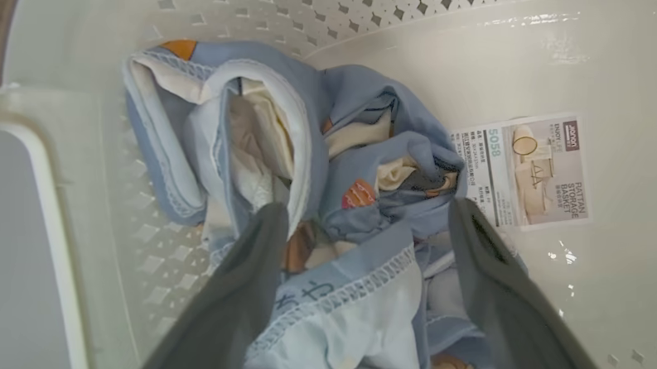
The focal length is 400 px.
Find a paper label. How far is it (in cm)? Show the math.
Pixel: (524, 154)
Edge pixels: (515, 119), (527, 226)
Size in the image = sqrt((527 - 515)**2 + (226 - 119)**2) = 108 px
Real size ~ 5.5 cm
Distance = focal length * real size / size in the image = 400 * 5.5 / 108 = 20.4 cm
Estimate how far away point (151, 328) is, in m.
0.145
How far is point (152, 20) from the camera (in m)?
0.132
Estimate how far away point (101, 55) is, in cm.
12.5
